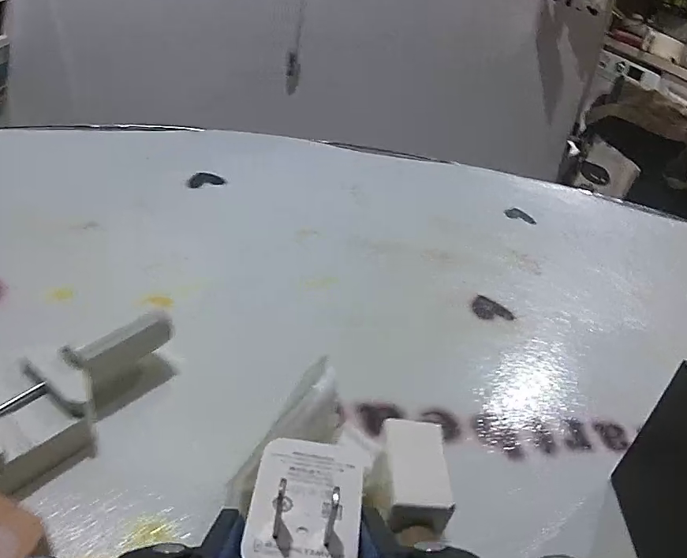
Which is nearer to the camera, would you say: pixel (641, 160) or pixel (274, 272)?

pixel (274, 272)

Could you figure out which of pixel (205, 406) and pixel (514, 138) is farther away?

pixel (514, 138)

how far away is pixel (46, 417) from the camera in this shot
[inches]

7.5

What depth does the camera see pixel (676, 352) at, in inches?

13.9

